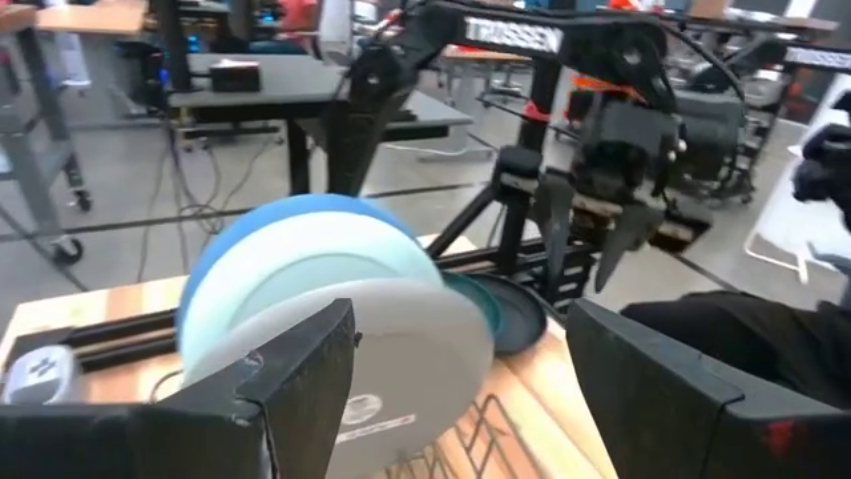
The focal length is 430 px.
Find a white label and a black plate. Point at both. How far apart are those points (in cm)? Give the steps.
White label: at (533, 37), depth ≈ 39.9 cm
Black plate: at (524, 317), depth ≈ 70.9 cm
Offset across the image ≈ 31.8 cm
Depth offset = 70.9 - 39.9 = 31.0 cm
Total distance = √(offset across the image² + depth offset²) = √(31.8² + 31.0²) = 44.4 cm
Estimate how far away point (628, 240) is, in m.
0.36
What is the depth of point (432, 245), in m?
0.73
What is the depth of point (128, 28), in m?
2.82
